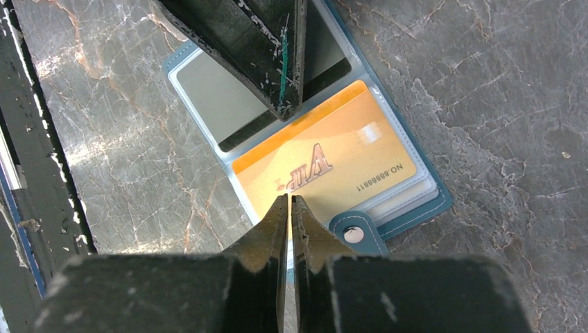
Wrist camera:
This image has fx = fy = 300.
Measured left/right from the fingertips, the gold card sits one inch right.
By my estimate, the gold card is six inches from the camera.
